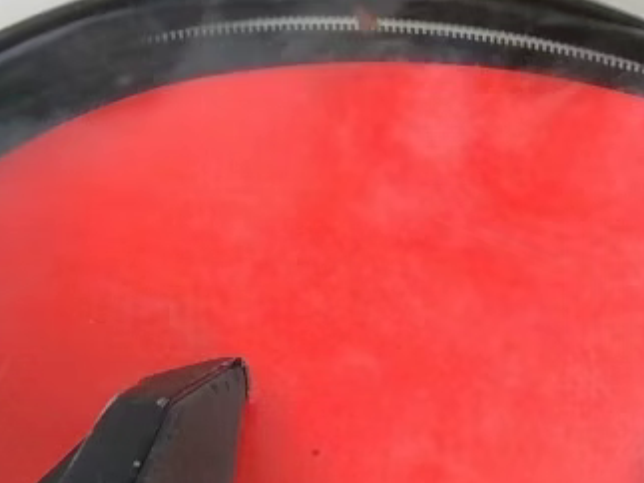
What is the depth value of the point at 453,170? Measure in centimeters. Its depth is about 13.0 cm.
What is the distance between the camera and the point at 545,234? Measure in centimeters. It's roughly 11.9 cm from the lens.
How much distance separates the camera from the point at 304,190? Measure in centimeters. It's roughly 13.1 cm from the lens.
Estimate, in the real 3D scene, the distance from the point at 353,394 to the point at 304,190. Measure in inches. Straight line: 1.5 in.
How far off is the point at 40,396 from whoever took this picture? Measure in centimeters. Looks like 11.1 cm.
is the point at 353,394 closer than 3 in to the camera no
